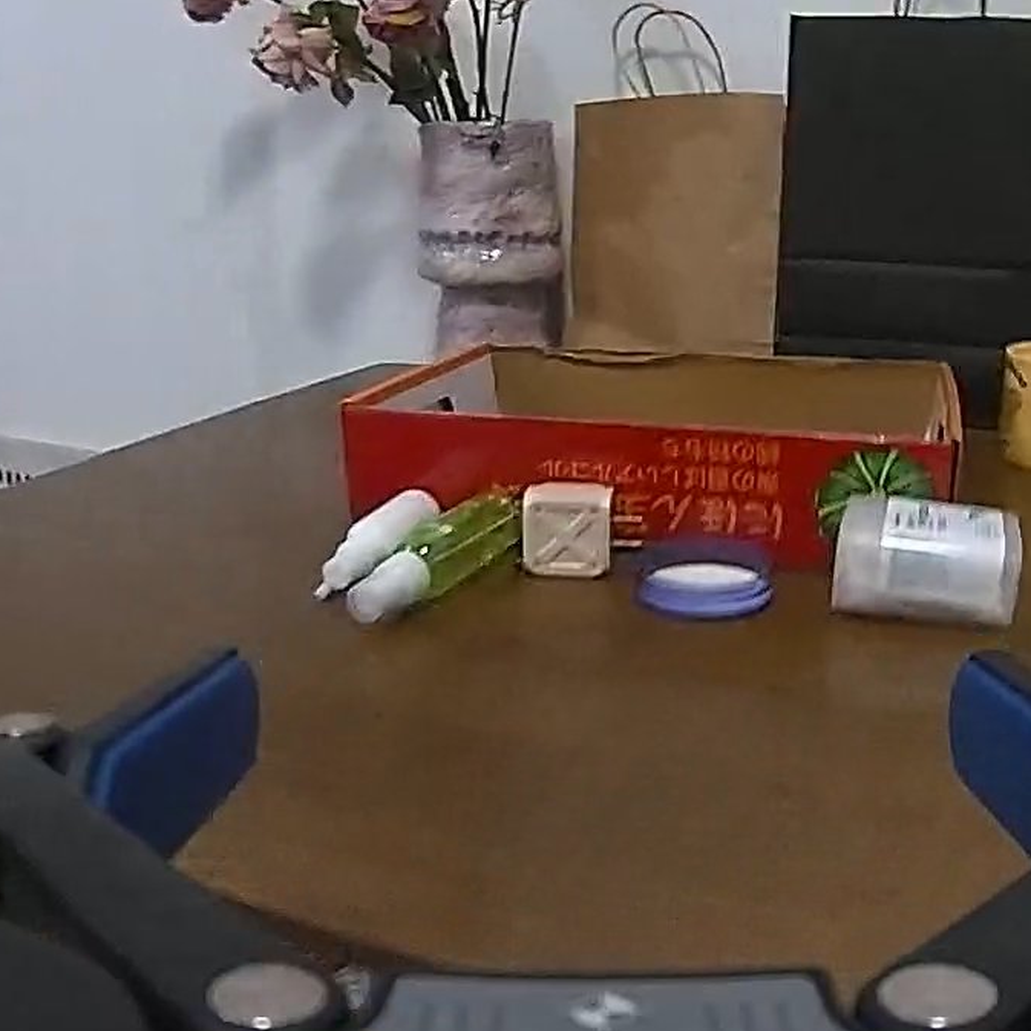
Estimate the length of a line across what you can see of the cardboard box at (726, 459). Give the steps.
True span ≈ 31.7 cm
Edge pixels: (344, 446), (955, 468)
Span in pixels = sqrt((955 - 344)^2 + (468 - 446)^2) = 611 px
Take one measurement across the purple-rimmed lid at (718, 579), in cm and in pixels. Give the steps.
True span ≈ 6.2 cm
Edge pixels: (636, 579), (771, 579)
Span in pixels = 771 - 636 = 135 px
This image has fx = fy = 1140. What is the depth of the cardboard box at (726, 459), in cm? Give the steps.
Depth = focal length * true span / span in pixels = 1140 * 31.7 / 611 = 59.1 cm
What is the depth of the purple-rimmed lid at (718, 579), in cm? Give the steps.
Depth = focal length * true span / span in pixels = 1140 * 6.2 / 135 = 52.4 cm
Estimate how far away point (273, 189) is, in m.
1.195
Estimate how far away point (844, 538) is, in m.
0.487
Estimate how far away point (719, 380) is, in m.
0.773
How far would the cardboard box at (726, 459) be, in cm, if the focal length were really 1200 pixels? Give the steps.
Depth = focal length * true span / span in pixels = 1200 * 31.7 / 611 = 62.3 cm
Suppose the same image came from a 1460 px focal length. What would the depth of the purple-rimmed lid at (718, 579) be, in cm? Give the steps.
Depth = focal length * true span / span in pixels = 1460 * 6.2 / 135 = 67.1 cm
